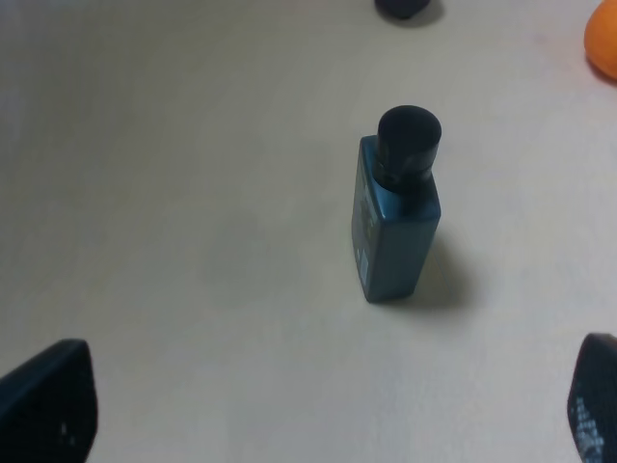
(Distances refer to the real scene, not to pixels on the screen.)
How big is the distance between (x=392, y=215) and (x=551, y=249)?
6.42 inches

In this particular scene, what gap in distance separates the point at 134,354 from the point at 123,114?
0.21 metres

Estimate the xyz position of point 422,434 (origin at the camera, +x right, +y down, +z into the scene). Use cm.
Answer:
(6.8, 12.2, 35.0)

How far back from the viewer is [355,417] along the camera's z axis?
1.165 feet

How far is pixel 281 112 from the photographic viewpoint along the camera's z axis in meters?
0.48

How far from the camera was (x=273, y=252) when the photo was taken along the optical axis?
41.4 cm

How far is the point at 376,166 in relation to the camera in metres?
0.31

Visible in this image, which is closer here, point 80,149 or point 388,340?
point 388,340

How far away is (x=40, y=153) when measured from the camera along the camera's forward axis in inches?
18.19

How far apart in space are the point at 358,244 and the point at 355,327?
0.06 metres

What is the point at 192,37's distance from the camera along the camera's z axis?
530 mm

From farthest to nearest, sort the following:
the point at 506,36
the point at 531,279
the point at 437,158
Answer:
the point at 506,36 > the point at 437,158 > the point at 531,279

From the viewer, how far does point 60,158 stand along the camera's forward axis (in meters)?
0.46

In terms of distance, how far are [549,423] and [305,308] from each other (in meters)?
0.16

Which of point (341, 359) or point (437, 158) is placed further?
point (437, 158)

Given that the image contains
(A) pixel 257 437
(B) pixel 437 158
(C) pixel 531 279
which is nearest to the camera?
(A) pixel 257 437

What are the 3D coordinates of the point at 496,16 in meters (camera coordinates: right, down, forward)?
(0.173, -0.193, 0.541)

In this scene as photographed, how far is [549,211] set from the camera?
43.0 cm

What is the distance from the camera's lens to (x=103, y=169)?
1.489 ft

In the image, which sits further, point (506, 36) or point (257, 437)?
point (506, 36)

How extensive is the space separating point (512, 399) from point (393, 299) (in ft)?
0.31

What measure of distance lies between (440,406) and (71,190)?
0.30 meters

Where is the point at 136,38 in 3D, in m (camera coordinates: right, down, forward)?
(-0.153, -0.170, 0.530)
